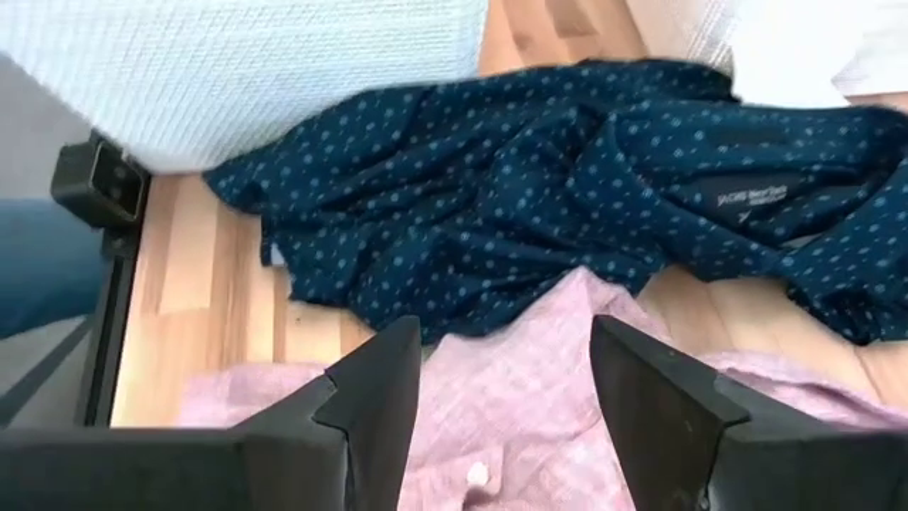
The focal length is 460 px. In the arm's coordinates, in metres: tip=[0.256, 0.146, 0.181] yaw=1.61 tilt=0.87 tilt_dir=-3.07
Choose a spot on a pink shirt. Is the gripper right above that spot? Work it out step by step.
Pink shirt: at (512, 452)
Where the gripper would land: (494, 415)
Offset right in the image ≈ 0.006 m
Offset up in the image ≈ -0.014 m
Image right, in the arm's axes = (cos(yaw), sin(yaw)) = (cos(1.61), sin(1.61)) = (-0.039, 0.999)
Image up, in the arm's axes = (-sin(yaw), cos(yaw)) = (-0.999, -0.039)
Move = offset right · image right + offset up · image up = 0.006 · (-0.039, 0.999) + (-0.014) · (-0.999, -0.039) = (0.014, 0.007) m
Goal = tip + move = (0.256, 0.146) + (0.014, 0.007) = (0.270, 0.153) m
Distance to move = √(0.014² + 0.007²) = 0.016 m
Lined up (within 0.02 m)? 0.016 < 0.02, so yes
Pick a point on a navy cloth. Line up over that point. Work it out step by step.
Navy cloth: at (449, 190)
Where the gripper would land: (494, 415)
Offset right in the image ≈ -0.024 m
Offset up in the image ≈ 0.156 m
Image right, in the arm's axes = (cos(yaw), sin(yaw)) = (cos(1.61), sin(1.61)) = (-0.039, 0.999)
Image up, in the arm's axes = (-sin(yaw), cos(yaw)) = (-0.999, -0.039)
Move = offset right · image right + offset up · image up = -0.024 · (-0.039, 0.999) + 0.156 · (-0.999, -0.039) = (-0.155, -0.030) m
Goal = tip + move = (0.256, 0.146) + (-0.155, -0.030) = (0.101, 0.116) m
Distance to move = √((-0.155)² + (-0.030)²) = 0.158 m
Lined up already (within 0.02 m)? 0.158 ≥ 0.02, so no
